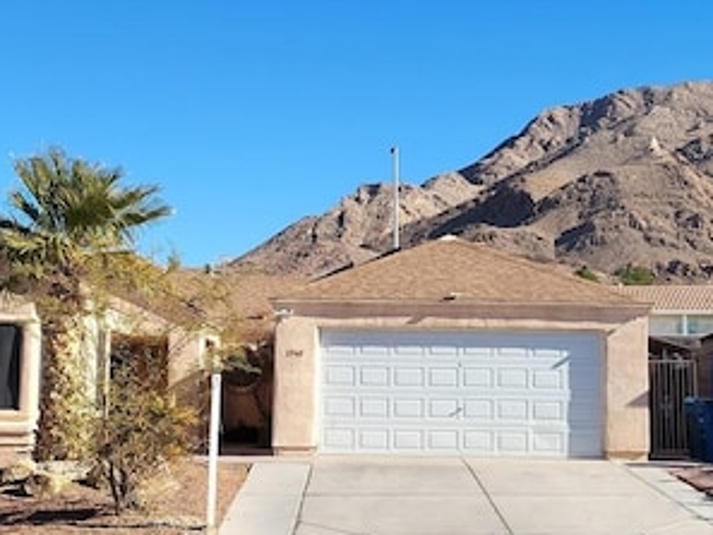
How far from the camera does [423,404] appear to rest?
20.9 meters

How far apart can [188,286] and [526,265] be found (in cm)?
780

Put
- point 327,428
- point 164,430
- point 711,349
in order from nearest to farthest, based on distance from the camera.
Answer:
point 164,430 < point 327,428 < point 711,349

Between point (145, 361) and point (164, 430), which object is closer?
point (164, 430)

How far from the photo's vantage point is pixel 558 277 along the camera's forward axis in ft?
70.8

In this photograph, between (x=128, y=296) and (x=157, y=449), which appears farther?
(x=128, y=296)

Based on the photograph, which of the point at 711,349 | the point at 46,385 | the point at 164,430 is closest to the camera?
the point at 164,430

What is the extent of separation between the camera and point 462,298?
68.5 ft

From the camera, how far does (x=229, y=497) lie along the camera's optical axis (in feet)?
52.8

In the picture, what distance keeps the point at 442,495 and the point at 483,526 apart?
2.08 metres

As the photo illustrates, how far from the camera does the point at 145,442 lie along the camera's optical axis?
1399 cm

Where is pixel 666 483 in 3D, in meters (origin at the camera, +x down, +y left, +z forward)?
(3.05, -4.34, 17.59)

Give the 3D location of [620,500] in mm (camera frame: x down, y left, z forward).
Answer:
(3033, -3418, 16194)

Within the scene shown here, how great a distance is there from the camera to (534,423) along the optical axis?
20819 millimetres

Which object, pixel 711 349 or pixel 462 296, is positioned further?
pixel 711 349

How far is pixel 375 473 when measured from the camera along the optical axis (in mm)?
18203

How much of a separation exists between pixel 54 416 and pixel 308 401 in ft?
17.4

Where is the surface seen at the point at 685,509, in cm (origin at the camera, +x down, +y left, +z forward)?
(299, -403, 1540)

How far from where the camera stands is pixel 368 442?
68.3 feet

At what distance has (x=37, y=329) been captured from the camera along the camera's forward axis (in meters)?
21.8

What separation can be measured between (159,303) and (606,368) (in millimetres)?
7886

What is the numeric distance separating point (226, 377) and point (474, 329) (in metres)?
5.49

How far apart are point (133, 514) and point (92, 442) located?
3.77ft
